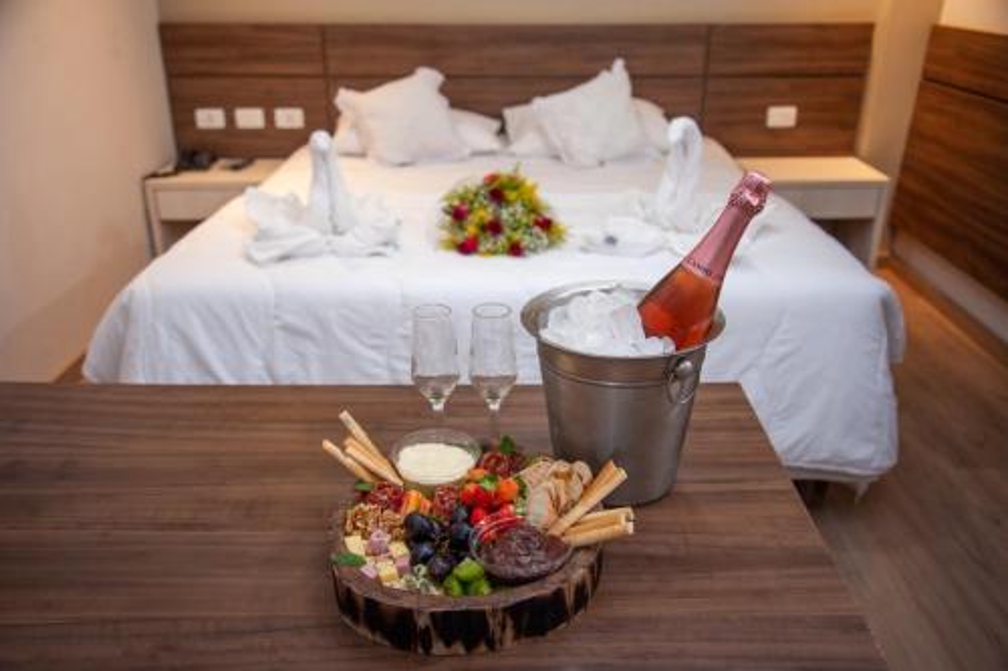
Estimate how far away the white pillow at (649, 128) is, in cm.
362.3
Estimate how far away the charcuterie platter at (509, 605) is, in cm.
87.0
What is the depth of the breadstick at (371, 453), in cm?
102.8
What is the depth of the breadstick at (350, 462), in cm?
100.0
